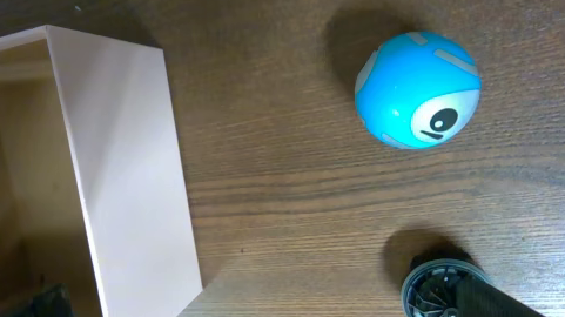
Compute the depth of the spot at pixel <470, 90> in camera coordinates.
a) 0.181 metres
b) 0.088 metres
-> a) 0.181 metres
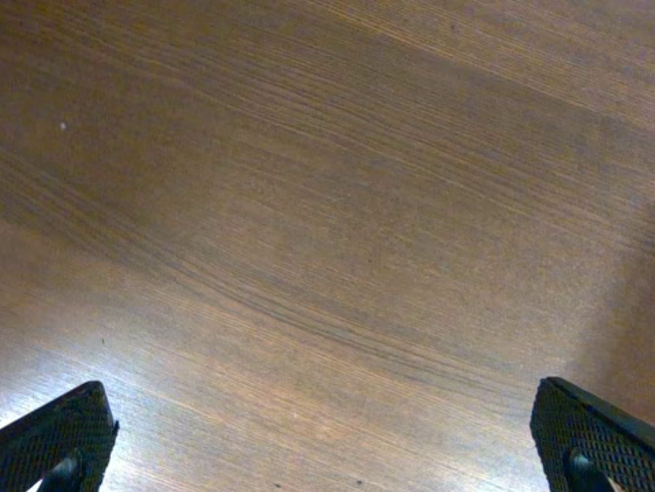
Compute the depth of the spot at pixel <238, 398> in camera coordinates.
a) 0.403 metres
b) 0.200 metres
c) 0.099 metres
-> a) 0.403 metres
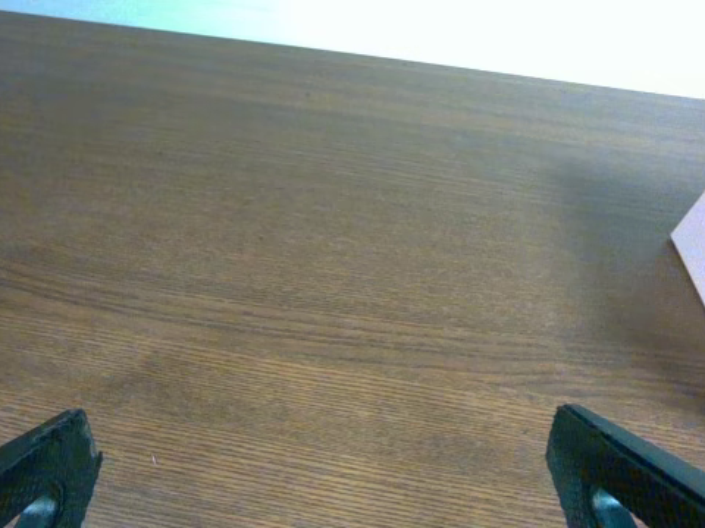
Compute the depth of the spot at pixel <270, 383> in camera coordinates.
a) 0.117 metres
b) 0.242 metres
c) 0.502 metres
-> b) 0.242 metres
